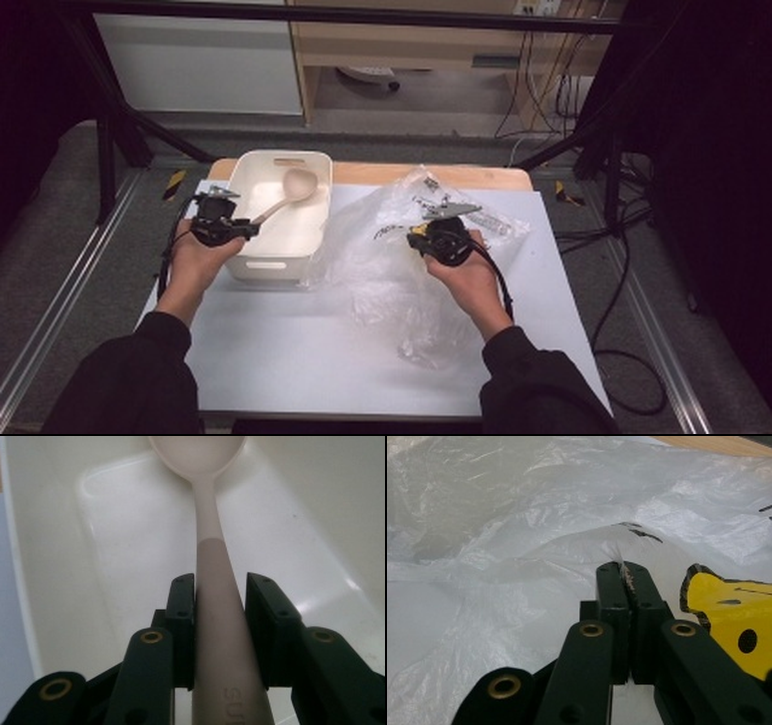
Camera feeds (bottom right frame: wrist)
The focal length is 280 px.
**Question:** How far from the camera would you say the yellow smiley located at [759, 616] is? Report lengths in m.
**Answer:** 0.104 m

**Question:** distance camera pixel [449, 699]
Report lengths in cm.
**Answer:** 17.9 cm

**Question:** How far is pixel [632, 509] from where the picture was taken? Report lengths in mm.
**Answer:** 243 mm

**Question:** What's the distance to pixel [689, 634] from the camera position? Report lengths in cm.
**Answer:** 7.1 cm

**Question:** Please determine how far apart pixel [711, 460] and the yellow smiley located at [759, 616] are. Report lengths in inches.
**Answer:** 7.6 in

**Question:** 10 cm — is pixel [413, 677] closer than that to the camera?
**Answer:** no

